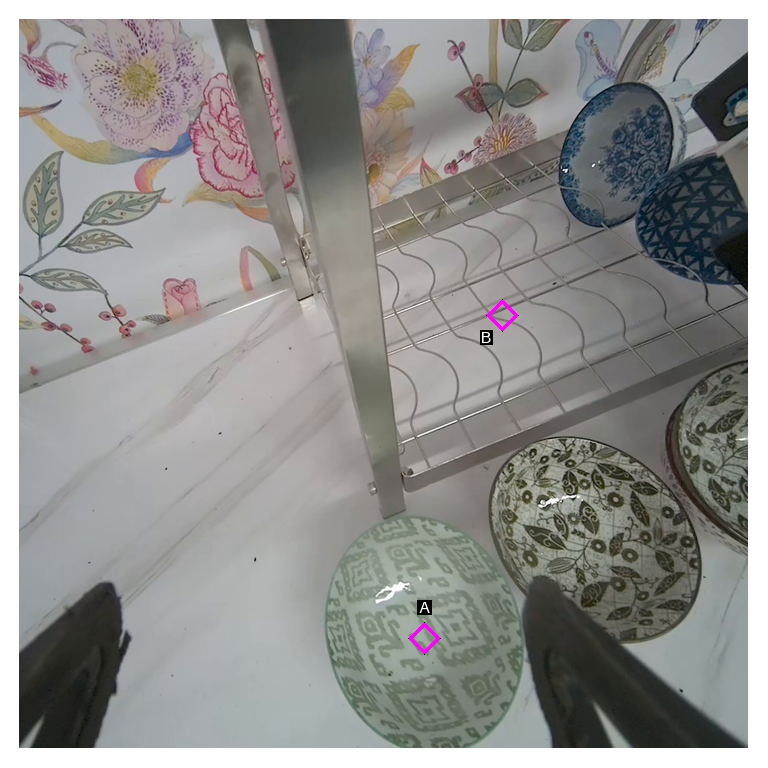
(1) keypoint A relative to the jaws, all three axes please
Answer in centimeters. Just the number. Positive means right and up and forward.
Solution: (7, -20, 12)
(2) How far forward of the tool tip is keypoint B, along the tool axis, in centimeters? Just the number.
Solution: 30
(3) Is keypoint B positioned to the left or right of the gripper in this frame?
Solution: right
